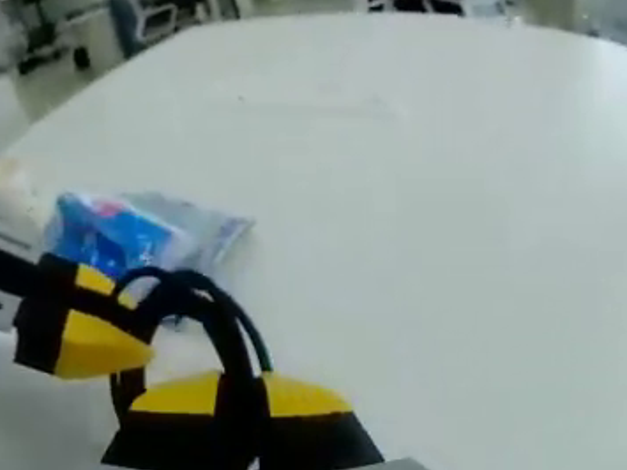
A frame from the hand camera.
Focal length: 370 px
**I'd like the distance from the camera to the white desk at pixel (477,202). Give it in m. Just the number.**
0.309

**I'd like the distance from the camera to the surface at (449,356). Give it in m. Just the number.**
0.214

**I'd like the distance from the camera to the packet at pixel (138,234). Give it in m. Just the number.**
0.271

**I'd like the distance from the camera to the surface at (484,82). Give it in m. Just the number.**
0.492

